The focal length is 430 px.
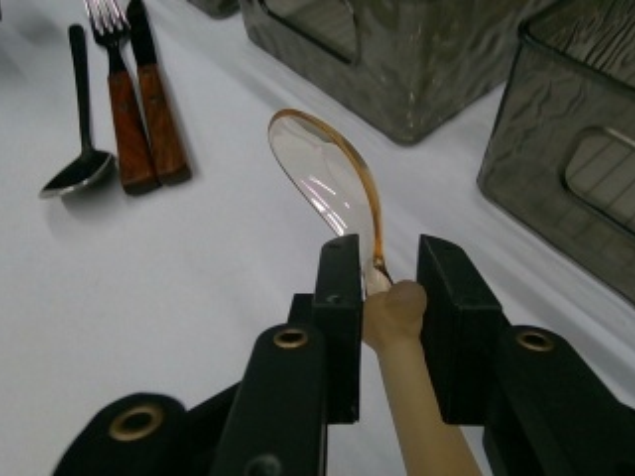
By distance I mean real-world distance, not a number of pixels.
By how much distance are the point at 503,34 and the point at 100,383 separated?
23.3cm

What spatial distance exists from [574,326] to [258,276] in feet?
0.415

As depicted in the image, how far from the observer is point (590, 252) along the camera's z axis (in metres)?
0.158

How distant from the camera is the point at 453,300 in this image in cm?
7.2

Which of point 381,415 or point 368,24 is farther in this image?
point 368,24

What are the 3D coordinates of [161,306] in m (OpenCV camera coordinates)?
(-0.064, 0.028, 0.182)

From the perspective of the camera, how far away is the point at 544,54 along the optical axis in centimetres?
13.0

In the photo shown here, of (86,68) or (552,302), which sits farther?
(86,68)

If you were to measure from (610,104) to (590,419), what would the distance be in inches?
4.29

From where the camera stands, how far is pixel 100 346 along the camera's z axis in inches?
6.90

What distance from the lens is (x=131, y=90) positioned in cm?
25.6

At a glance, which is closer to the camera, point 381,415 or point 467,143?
point 381,415

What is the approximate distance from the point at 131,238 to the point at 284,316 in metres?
0.085

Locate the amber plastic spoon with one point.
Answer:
[332, 179]

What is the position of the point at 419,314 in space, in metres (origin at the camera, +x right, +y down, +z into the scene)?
(0.021, 0.016, 0.087)

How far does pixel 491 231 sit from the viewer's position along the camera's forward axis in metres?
0.184

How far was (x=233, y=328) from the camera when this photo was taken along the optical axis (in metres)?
0.173

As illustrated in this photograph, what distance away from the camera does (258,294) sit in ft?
0.589
